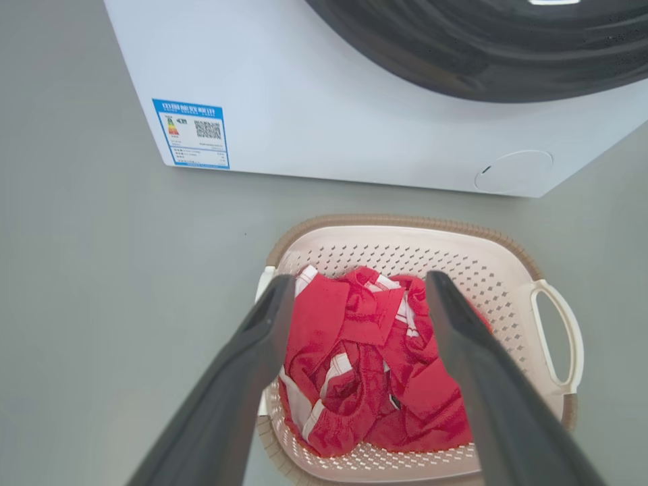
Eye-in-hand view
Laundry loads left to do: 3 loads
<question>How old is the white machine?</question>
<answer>I can't tell its age from a photo.</answer>
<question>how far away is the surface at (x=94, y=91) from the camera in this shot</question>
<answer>It's roughly 52.0 centimeters from the lens.</answer>
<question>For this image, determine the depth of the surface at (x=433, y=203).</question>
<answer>Depth: 56.0 centimeters.</answer>
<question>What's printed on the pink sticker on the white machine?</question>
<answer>The sticker is blue and white, with a QR code.</answer>
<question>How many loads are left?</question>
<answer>3 loads</answer>
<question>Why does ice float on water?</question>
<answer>Ice is less dense than liquid water because its molecules are spaced further apart.</answer>
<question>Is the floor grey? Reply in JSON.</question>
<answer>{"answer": "yes"}</answer>
